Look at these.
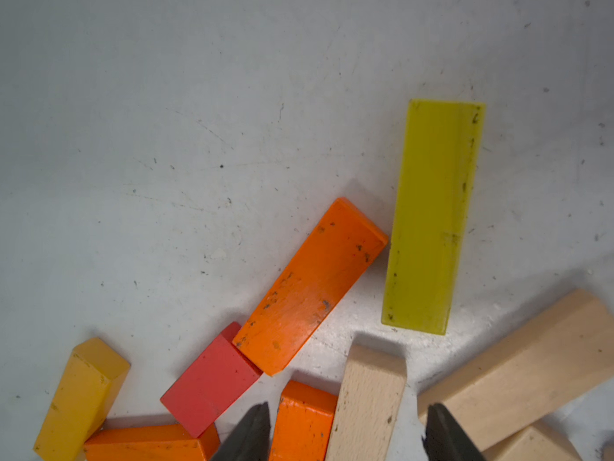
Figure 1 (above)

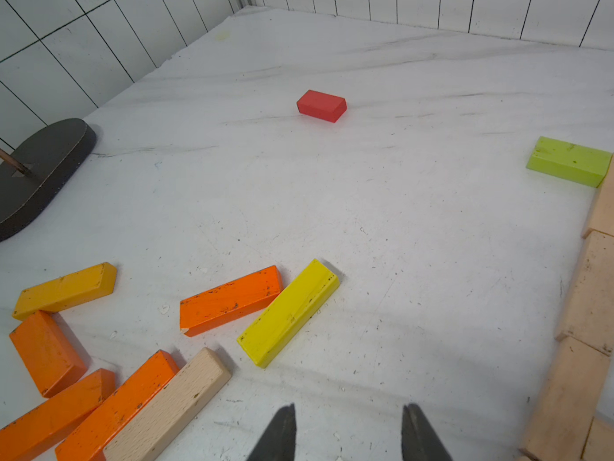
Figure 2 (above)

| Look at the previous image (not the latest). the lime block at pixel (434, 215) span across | 28 mm |
